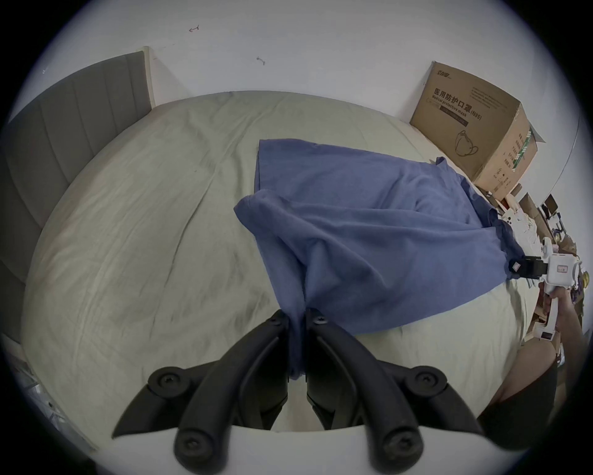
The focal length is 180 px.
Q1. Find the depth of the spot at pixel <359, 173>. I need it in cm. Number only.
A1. 26.4

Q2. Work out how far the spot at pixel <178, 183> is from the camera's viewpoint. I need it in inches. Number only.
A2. 8.2

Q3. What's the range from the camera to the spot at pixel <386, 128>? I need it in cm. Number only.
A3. 53.0

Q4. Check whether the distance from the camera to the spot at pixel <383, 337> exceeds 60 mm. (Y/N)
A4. Y

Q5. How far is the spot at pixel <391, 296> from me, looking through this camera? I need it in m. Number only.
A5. 0.153

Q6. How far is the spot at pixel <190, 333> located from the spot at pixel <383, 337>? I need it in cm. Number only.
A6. 17.1

